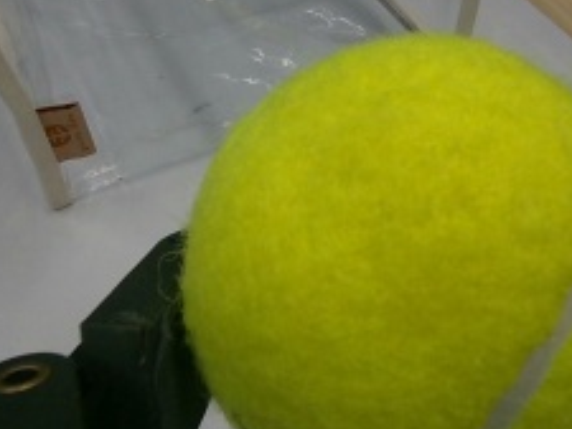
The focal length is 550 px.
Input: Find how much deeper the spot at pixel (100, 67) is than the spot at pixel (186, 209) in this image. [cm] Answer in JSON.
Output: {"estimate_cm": 6.6}
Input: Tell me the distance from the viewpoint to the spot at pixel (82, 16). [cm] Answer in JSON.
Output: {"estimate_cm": 38.4}
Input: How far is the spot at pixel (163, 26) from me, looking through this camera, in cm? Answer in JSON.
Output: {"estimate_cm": 37.5}
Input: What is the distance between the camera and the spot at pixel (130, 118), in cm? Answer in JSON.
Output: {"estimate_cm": 32.7}
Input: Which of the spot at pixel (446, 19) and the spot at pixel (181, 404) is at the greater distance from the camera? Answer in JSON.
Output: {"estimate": "spot at pixel (446, 19)"}
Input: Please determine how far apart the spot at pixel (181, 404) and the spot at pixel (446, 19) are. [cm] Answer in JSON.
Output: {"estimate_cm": 35.4}
